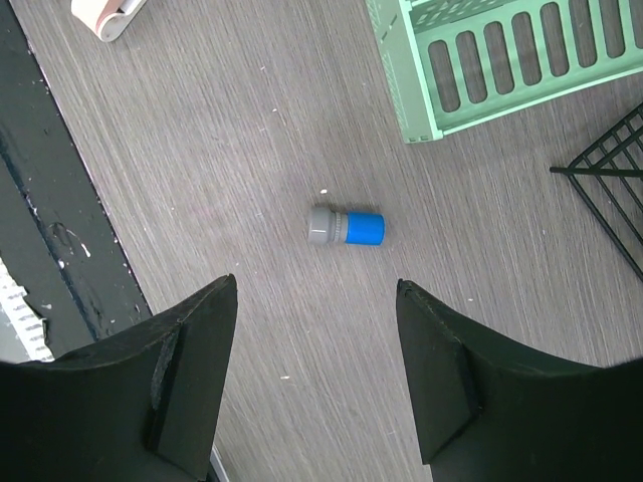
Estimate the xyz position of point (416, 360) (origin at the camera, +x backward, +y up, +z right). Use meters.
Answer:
(-0.116, -0.035, 0.028)

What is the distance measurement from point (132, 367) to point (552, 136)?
37.7 centimetres

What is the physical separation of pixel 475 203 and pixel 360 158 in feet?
0.37

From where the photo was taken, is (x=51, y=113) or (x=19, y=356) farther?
(x=19, y=356)

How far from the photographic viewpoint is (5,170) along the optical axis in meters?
0.34

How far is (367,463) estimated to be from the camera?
41.0 centimetres

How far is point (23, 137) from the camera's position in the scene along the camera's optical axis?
0.33 meters

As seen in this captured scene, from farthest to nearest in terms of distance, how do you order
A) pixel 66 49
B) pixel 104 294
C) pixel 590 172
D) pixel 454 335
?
pixel 104 294, pixel 66 49, pixel 590 172, pixel 454 335

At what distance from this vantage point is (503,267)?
36.6 centimetres

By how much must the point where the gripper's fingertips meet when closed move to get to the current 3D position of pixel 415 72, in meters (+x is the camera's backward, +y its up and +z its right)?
(-0.102, 0.126, 0.062)

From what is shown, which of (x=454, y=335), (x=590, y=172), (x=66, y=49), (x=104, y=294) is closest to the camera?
(x=454, y=335)

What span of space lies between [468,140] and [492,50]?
7.4 cm

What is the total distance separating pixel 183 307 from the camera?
0.11 metres

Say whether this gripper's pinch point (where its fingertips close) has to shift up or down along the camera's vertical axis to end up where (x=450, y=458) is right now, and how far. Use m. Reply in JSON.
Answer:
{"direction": "down", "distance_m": 0.030}

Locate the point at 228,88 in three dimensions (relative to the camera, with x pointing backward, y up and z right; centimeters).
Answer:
(-32.8, 12.7, -7.9)

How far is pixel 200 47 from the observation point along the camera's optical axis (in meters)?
0.32

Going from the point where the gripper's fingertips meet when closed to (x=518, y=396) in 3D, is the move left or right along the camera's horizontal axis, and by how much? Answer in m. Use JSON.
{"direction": "right", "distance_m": 0.031}

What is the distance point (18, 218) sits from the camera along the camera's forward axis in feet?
1.13

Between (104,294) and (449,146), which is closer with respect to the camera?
(449,146)

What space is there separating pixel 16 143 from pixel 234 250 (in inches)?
8.09

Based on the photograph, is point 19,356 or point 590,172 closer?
point 590,172

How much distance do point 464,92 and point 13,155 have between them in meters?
0.39

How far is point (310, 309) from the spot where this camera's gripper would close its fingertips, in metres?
0.23

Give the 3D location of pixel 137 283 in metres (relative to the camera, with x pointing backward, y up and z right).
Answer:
(-0.364, -0.040, -0.173)

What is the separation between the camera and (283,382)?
0.39 metres

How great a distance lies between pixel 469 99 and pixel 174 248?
11.39 inches

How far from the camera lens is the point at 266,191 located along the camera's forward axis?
34.7 centimetres
